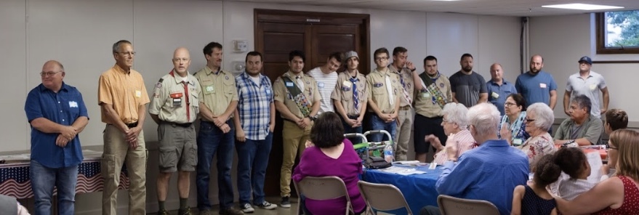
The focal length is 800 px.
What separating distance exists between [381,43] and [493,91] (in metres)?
1.76

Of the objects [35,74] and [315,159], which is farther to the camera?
[35,74]

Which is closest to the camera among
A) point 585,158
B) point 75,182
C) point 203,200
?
point 585,158

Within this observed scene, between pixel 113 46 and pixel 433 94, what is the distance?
4.40 meters

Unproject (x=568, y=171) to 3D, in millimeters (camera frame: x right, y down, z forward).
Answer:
(1353, 350, 4340)

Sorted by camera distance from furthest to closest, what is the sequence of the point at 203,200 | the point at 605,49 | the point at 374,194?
1. the point at 605,49
2. the point at 203,200
3. the point at 374,194

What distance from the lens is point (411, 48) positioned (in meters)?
10.6

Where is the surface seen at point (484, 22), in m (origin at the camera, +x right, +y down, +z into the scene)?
(2.36, -1.22, 11.42)

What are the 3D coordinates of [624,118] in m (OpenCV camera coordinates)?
(2.52, 0.09, 6.57)

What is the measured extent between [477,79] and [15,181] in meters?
6.11

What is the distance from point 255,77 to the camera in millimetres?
8516

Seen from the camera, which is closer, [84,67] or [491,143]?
[491,143]

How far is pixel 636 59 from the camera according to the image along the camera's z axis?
10859mm

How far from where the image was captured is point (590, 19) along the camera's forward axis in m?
11.3

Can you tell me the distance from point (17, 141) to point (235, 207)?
235cm

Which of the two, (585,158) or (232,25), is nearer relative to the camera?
(585,158)

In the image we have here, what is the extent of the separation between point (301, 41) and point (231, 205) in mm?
2258

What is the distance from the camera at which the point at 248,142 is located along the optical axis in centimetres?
842

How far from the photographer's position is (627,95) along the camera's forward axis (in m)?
11.0

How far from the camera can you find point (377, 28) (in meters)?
10.2

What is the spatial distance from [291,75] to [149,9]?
1.72m

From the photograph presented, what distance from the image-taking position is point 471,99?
34.2ft

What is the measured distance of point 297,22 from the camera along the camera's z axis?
372 inches
